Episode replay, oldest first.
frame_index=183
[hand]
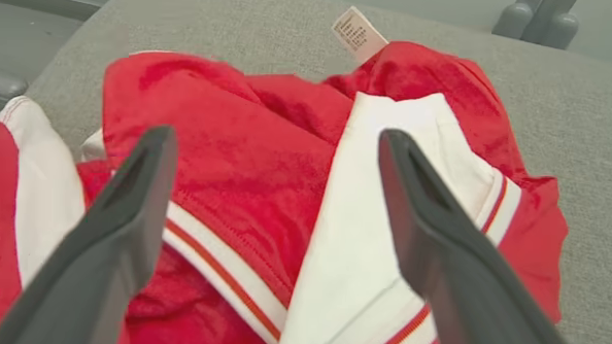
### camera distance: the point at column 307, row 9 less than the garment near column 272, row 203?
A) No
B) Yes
A

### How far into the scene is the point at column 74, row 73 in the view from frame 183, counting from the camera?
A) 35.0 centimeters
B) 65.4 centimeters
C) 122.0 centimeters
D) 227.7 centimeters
A

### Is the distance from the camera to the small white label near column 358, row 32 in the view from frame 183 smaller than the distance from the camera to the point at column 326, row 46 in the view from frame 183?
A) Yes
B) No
A

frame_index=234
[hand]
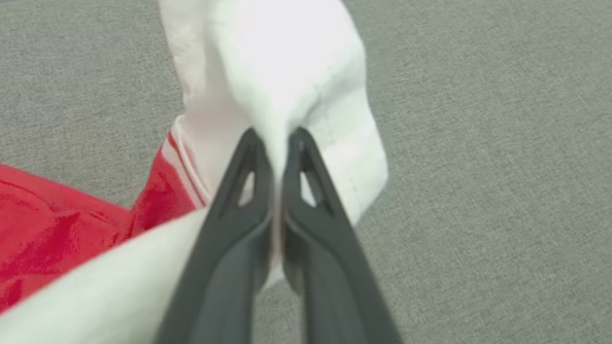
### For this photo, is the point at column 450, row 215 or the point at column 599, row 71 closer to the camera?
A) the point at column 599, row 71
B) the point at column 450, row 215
B

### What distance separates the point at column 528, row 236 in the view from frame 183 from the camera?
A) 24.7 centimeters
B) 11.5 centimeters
A

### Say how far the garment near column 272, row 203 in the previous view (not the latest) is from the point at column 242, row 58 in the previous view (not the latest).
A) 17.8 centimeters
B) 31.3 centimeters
A

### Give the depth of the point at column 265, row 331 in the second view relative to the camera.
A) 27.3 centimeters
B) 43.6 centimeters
A

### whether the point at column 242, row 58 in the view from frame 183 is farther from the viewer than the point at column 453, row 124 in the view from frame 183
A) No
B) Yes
B

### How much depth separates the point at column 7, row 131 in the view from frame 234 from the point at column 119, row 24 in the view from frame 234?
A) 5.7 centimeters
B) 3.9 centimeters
A

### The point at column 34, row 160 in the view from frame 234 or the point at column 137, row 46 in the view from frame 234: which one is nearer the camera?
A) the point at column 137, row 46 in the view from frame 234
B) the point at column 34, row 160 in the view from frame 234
B

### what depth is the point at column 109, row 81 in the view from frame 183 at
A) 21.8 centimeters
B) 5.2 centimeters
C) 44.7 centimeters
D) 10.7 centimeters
A

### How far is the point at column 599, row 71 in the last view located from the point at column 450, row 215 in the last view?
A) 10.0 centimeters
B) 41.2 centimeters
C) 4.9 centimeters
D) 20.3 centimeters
D

